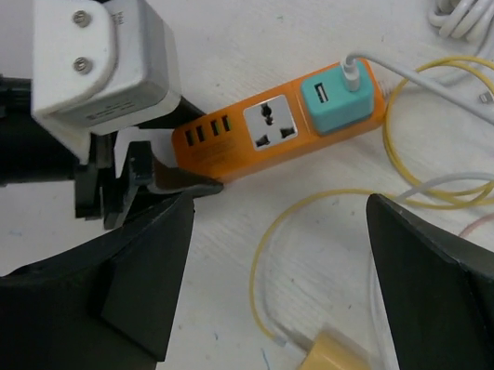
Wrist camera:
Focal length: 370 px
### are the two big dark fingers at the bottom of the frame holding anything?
No, they're open with nothing gripped between them.

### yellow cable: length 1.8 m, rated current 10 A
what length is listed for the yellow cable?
1.8 m

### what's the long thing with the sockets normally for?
Powering several electrical devices

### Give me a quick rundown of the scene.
An orange power strip with a teal plug in it lies on a pale surface, with a second robot gripper at its left end. Yellow, grey and white cables are spread around it, and a yellowish object sits at the bottom edge. Two dark fingers of the camera's own gripper show in the foreground.

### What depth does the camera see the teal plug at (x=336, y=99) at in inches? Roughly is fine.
Roughly 8 in.

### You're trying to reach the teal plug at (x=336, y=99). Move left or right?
Right.

